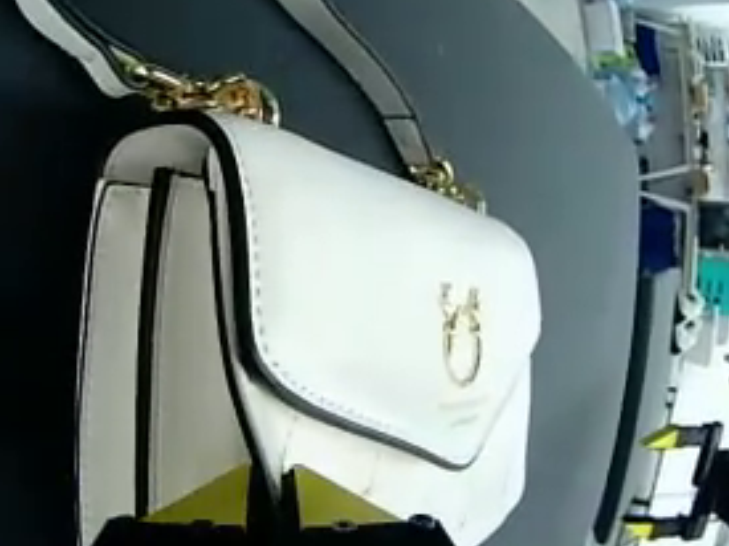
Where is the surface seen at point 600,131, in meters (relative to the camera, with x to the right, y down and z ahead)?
(0.289, -0.167, 0.622)

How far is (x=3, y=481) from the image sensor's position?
0.117 metres

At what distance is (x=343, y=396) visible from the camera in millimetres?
117

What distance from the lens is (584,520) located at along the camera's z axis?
2.579 ft

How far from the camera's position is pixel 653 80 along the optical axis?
397.1 centimetres

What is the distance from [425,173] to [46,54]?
6.87 inches

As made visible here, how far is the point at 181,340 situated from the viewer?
4.33 inches

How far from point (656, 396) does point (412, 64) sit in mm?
1576

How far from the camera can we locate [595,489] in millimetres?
818

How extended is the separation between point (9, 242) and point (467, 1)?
0.973ft

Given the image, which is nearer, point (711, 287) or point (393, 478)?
point (393, 478)

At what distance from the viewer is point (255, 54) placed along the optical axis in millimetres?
180

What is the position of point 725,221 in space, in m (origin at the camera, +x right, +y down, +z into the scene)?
(2.994, -0.412, 3.914)

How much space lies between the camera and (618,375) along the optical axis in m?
0.843

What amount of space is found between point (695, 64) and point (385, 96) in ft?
16.196

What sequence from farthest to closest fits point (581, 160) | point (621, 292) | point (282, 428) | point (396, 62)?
point (621, 292), point (581, 160), point (396, 62), point (282, 428)

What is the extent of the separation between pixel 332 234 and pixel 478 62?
252mm

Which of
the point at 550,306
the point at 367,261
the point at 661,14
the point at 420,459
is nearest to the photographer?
the point at 367,261

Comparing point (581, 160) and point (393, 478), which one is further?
point (581, 160)

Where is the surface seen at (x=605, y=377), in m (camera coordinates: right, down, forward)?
(0.349, 0.146, 0.744)

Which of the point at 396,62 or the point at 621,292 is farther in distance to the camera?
the point at 621,292

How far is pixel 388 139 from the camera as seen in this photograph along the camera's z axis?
0.811ft

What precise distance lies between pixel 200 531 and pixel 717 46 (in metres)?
5.387
